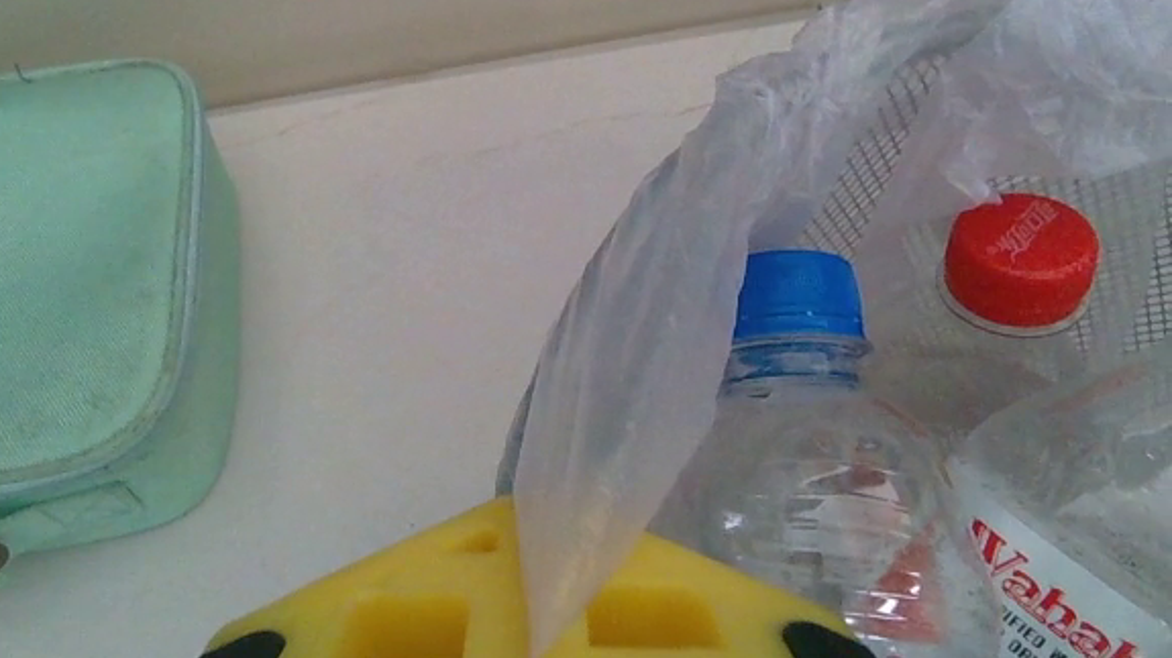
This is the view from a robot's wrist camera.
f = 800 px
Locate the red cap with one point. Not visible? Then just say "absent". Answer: (1020,259)
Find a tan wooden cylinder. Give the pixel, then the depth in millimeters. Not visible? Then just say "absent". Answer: absent
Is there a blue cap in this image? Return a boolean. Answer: True
